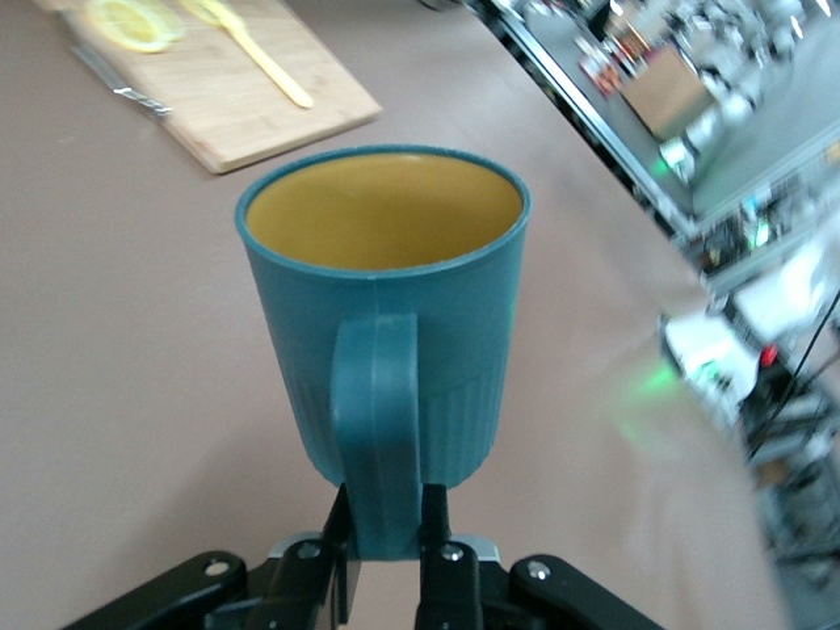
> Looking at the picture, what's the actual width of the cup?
6.6 cm.
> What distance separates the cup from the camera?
17.7 cm.
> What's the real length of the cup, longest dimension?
11.1 cm.
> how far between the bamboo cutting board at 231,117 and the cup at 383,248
38.7 cm.
